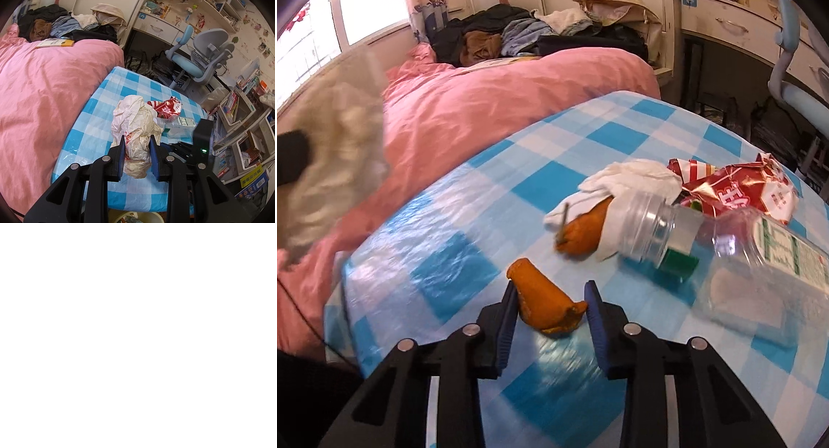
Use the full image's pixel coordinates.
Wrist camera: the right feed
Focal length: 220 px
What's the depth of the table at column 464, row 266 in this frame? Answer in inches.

roughly 5.8 in

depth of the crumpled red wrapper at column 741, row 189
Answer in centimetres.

roughly 13.2 cm

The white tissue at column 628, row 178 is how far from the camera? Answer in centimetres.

roughly 15.5 cm

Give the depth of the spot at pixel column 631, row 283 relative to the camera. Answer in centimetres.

roughly 12.7 cm

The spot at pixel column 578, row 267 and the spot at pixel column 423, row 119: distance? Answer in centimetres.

roughly 28.5 cm

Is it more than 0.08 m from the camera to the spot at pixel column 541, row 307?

yes

